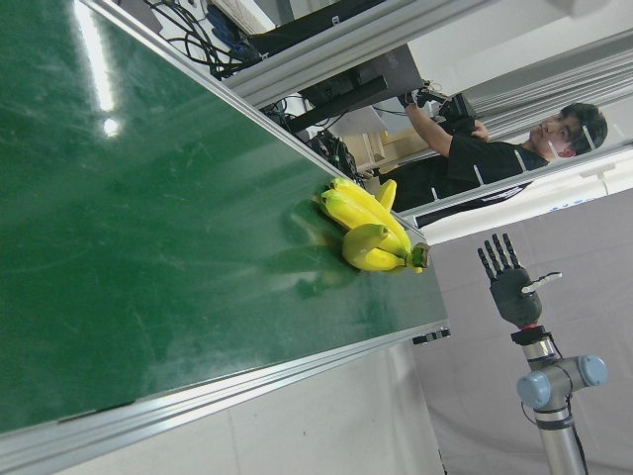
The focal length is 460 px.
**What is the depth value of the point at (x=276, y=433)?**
0.725 metres

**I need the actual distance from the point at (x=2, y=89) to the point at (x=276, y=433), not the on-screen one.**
0.642 metres

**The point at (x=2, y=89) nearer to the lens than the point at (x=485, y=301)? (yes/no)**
yes

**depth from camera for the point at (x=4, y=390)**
0.179 metres

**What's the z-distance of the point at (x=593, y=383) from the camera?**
1.068 metres

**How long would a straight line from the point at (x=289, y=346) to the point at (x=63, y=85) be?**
0.268 metres

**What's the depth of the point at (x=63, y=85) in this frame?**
0.252 metres

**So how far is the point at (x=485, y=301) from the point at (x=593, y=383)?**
0.525 metres

